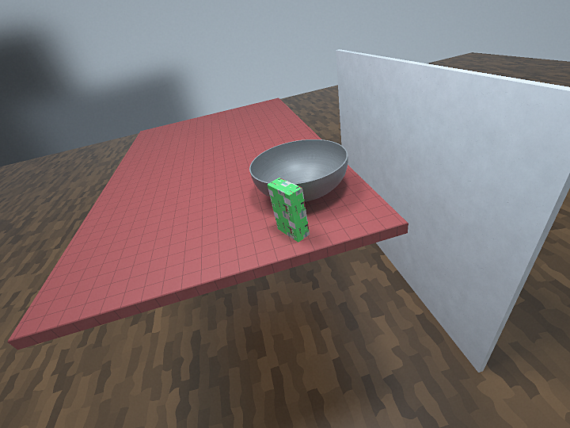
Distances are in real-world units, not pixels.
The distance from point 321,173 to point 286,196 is 26.7 cm.
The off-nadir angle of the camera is 55 degrees.
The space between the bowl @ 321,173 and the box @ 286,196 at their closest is 1.1 cm.
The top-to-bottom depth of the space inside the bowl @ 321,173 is 8.8 cm.
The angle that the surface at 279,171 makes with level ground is 42 degrees.
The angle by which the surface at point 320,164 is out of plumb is 47 degrees.
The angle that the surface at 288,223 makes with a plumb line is 0 degrees.
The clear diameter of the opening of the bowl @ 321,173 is 23.0 cm.
